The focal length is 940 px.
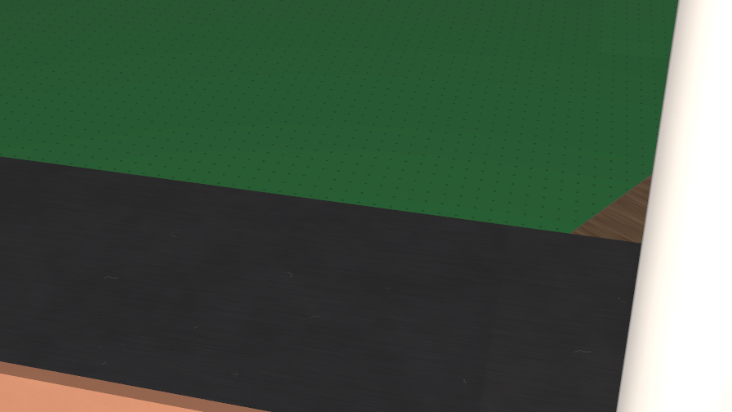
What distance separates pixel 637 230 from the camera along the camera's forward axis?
126.0 centimetres

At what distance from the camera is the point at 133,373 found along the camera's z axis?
2.279ft

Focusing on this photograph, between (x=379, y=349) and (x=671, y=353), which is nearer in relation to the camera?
(x=671, y=353)

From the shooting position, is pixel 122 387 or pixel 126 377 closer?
pixel 122 387

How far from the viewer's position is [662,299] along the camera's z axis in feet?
0.99

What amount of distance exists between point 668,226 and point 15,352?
567 millimetres

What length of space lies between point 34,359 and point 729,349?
55.4 centimetres

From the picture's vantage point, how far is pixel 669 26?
9.162 ft

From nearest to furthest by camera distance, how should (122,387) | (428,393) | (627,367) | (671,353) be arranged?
(671,353) → (627,367) → (122,387) → (428,393)

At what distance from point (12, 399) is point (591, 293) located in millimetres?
495

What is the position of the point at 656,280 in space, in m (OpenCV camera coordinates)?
(0.093, 0.024, 0.300)

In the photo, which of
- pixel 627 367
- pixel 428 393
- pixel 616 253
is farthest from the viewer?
pixel 616 253

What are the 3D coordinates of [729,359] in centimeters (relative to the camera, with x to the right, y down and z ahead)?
(11.5, 4.9, 29.8)

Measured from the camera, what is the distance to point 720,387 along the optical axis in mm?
306

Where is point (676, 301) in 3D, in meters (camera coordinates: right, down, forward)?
(0.098, 0.030, 0.296)

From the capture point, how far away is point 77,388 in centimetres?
39.2

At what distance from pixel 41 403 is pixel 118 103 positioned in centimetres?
211.1

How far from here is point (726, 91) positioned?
0.807 feet

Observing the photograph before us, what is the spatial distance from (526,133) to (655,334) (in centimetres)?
203.6

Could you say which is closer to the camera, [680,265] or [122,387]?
[680,265]

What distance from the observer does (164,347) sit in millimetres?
716

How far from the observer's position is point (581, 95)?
2.46 m
